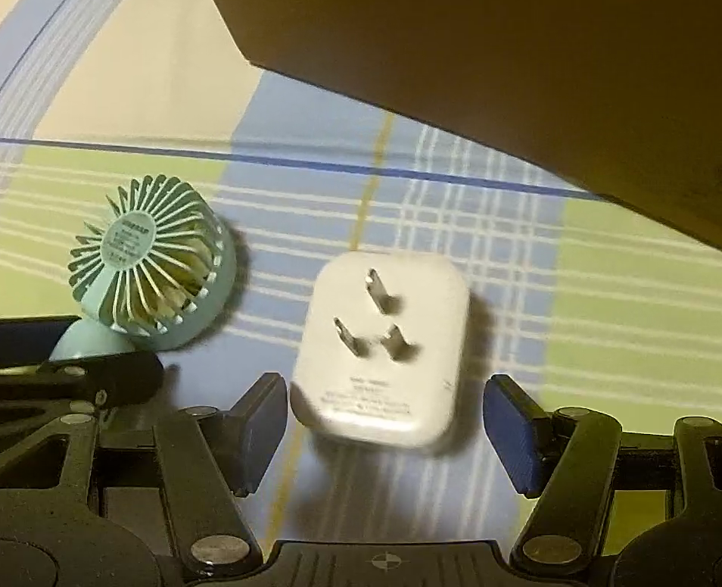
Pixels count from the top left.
The plug at <378, 351> from point <132, 4>, distance? Measure in inches.

11.8 inches.

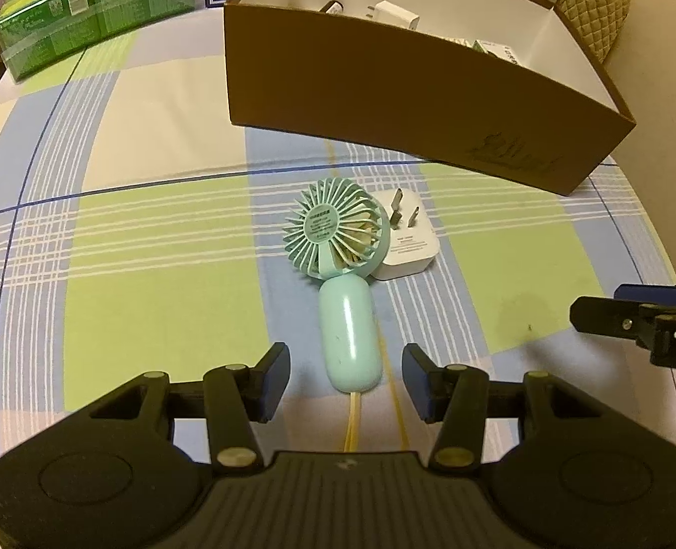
The mint-green handheld plastic fan at <343, 282> from point <428, 244>, distance? Measure in inches.

2.8 inches.

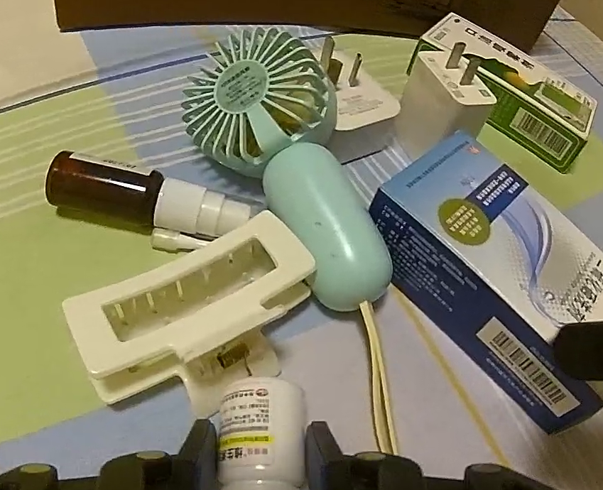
The small white pill bottle at <256, 456> from the brown spray bottle at <135, 190>, distance? Measure in inches.

4.5 inches.

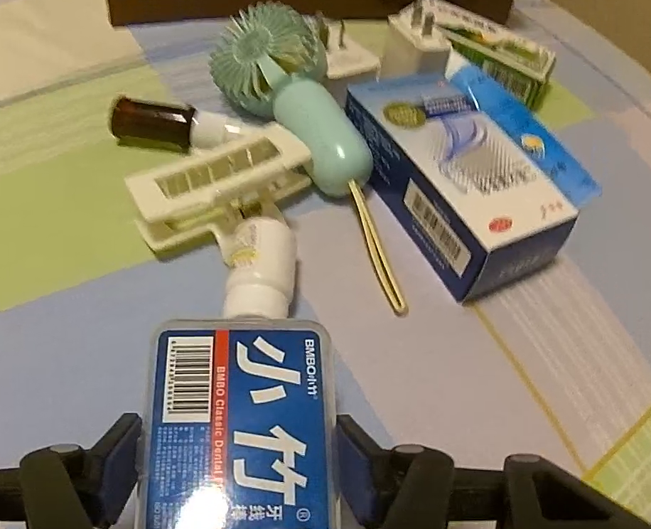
The white clip at <215, 184> from the mint hand fan at <293, 85>, distance? Measure in inches.

3.2 inches.

